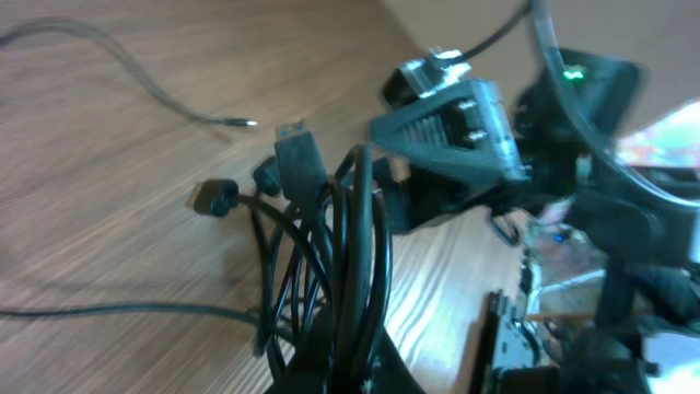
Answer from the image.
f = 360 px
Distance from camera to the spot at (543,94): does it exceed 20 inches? No
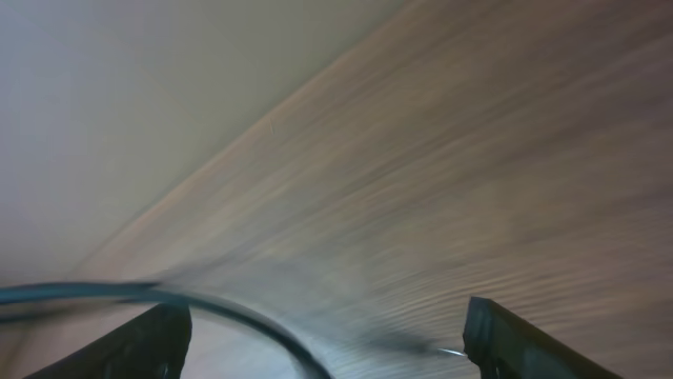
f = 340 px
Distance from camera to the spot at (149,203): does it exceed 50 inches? No
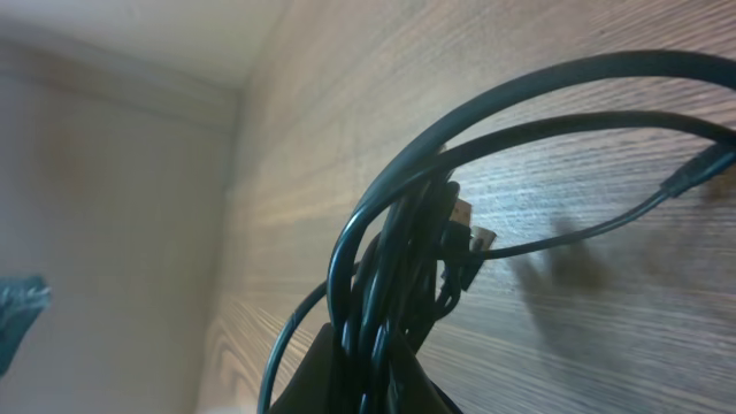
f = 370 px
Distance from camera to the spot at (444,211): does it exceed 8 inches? No
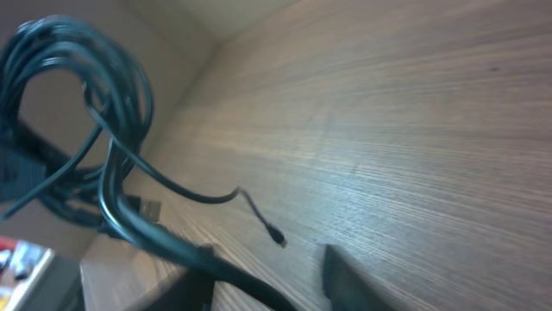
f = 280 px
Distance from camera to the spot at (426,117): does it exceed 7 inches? Yes
